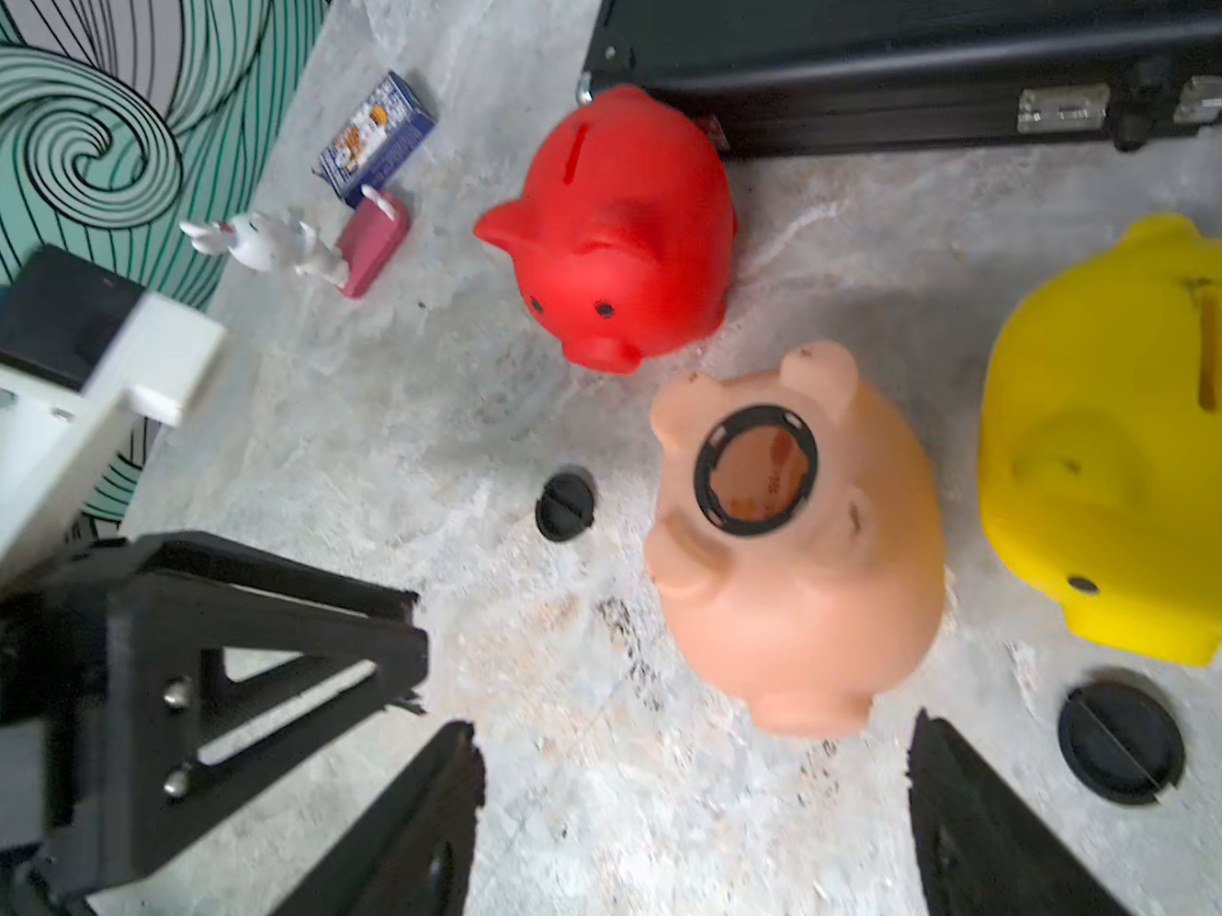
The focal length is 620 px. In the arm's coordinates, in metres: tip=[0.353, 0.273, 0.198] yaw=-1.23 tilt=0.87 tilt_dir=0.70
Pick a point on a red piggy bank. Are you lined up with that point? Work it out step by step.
Red piggy bank: at (616, 233)
Spot straight below the gripper: (820, 695)
Gap right in the image ≈ -0.064 m
Gap up in the image ≈ 0.155 m
Image right, in the arm's axes = (cos(yaw), sin(yaw)) = (cos(-1.23), sin(-1.23)) = (0.334, -0.942)
Image up, in the arm's axes = (-sin(yaw), cos(yaw)) = (0.942, 0.334)
Move = gap right · image right + gap up · image up = -0.064 · (0.334, -0.942) + 0.155 · (0.942, 0.334) = (0.125, 0.112) m
Goal = tip + move = (0.353, 0.273) + (0.125, 0.112) = (0.478, 0.385) m
Length of the move = √(0.125² + 0.112²) = 0.168 m
Lined up (within 0.02 m)? 0.168 ≥ 0.02, so no
